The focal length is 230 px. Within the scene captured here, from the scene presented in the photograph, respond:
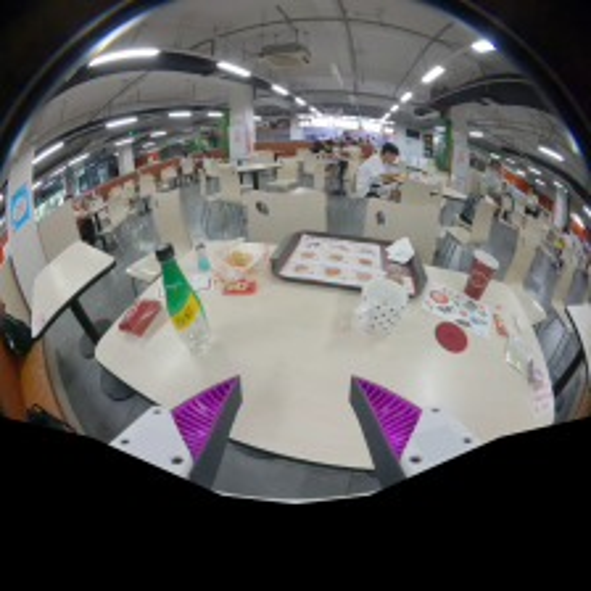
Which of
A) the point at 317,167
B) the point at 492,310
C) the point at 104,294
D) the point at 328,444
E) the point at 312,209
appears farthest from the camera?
the point at 317,167

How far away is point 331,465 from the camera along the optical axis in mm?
252

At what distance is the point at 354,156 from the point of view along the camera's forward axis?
4.056 m

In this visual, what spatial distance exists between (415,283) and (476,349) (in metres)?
0.247

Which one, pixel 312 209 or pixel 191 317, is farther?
pixel 312 209

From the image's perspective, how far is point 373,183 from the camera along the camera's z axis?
2289 mm

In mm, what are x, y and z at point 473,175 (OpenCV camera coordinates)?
(4928, -3313, 4233)

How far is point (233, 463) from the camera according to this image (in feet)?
2.926

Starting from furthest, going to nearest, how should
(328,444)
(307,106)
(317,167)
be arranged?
(307,106) > (317,167) > (328,444)

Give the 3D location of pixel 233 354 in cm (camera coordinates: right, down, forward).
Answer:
(-11.8, 11.3, 40.9)

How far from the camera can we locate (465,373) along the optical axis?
1.125ft

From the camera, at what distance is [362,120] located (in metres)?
5.281

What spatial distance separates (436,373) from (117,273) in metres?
3.112

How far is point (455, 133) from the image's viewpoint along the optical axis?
12.773 feet

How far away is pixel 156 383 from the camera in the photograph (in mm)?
344

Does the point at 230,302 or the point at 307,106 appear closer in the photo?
the point at 230,302

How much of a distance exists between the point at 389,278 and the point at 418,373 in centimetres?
29.4

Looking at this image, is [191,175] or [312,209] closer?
[312,209]

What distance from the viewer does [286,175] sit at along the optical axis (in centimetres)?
310.9

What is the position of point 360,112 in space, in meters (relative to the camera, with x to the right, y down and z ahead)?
(1.926, -5.552, 5.136)

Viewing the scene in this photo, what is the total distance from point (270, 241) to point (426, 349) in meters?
0.784

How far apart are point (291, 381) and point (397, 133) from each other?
770.3 cm

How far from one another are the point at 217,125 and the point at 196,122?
759mm
